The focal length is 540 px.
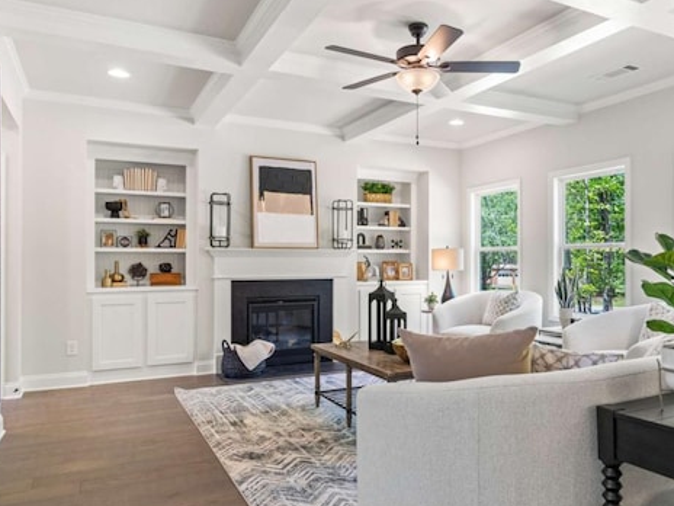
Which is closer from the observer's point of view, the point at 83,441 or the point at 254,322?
the point at 83,441

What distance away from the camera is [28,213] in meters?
5.25

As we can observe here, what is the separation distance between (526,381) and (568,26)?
272cm

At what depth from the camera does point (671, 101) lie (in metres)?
4.55

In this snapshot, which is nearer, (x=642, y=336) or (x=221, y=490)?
(x=221, y=490)

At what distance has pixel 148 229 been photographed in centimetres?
618

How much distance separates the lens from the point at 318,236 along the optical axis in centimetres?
647

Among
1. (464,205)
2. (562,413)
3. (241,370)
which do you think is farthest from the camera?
(464,205)

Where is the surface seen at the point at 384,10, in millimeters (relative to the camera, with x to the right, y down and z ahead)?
(299, -1513, 3396)

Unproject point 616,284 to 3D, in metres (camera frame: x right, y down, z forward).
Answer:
(2.74, 0.31, 5.16)

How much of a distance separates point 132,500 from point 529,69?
3.71 m

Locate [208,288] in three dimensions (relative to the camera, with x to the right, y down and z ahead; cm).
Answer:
(-137, 38, 594)

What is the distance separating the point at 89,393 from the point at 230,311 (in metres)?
1.53

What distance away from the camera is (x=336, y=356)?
402 cm

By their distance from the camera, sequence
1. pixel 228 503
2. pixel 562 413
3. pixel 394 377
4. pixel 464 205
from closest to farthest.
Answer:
pixel 562 413, pixel 228 503, pixel 394 377, pixel 464 205

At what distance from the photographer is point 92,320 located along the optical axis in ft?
18.0

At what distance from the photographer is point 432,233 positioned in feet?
23.7

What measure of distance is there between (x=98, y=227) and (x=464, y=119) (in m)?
4.11

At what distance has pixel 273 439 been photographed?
3.62 m

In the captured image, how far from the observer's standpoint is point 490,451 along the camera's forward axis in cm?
155

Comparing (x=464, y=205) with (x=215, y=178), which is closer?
(x=215, y=178)

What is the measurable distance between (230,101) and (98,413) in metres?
2.79

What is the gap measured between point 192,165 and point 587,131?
4.19m
